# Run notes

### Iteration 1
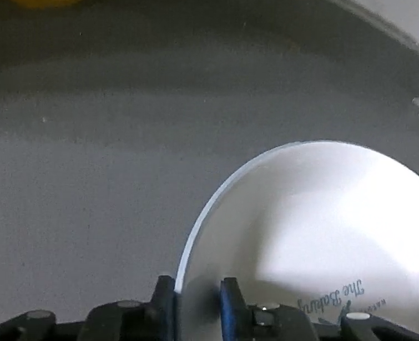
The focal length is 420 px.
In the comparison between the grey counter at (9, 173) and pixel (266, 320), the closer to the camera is pixel (266, 320).
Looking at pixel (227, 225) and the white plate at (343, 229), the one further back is the white plate at (343, 229).
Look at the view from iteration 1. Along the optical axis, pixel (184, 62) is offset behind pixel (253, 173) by 10.9 cm.

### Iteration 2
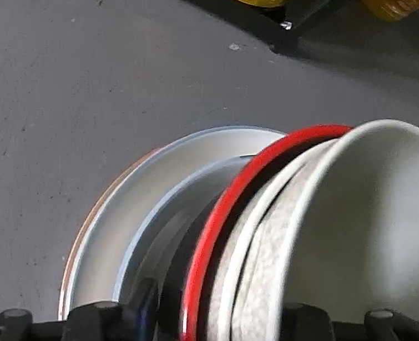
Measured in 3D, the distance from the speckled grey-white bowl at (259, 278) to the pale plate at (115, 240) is 8.8 cm.

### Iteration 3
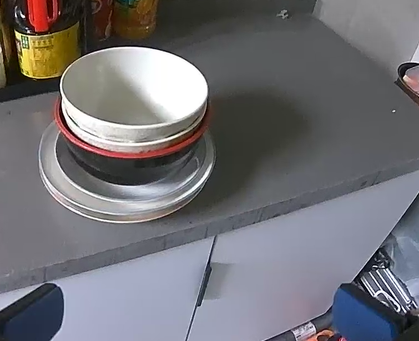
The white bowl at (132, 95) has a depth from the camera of 48.2 cm.
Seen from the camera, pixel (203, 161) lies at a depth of 46.8 cm.
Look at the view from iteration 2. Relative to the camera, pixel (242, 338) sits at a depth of 9.7 cm.
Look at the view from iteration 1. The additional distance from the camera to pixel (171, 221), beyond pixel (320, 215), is 3.8 cm.
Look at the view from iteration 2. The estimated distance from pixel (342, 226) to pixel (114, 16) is 18.7 cm.
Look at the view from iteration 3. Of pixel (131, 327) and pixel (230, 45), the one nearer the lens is pixel (131, 327).
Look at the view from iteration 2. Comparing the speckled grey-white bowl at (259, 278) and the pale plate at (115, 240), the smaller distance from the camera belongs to the speckled grey-white bowl.
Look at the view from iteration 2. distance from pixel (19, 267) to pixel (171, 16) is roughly 18.8 cm
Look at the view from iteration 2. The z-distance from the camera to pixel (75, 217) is 20.7 cm.
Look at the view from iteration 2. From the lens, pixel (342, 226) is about 18.0 cm away.
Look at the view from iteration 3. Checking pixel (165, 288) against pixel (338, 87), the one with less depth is pixel (165, 288).
